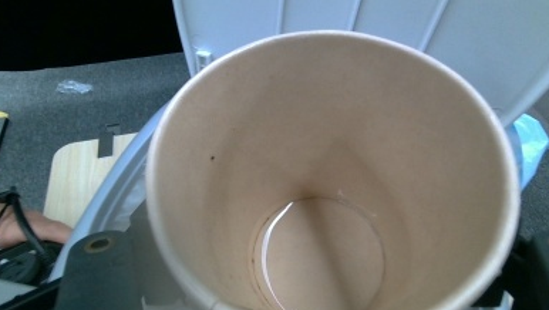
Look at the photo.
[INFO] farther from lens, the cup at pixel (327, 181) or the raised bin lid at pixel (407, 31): the cup
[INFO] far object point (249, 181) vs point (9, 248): point (9, 248)
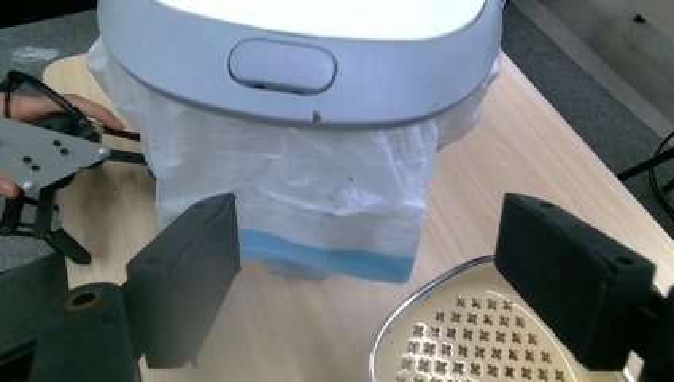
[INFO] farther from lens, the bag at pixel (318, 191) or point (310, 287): point (310, 287)
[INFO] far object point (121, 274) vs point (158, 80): point (121, 274)
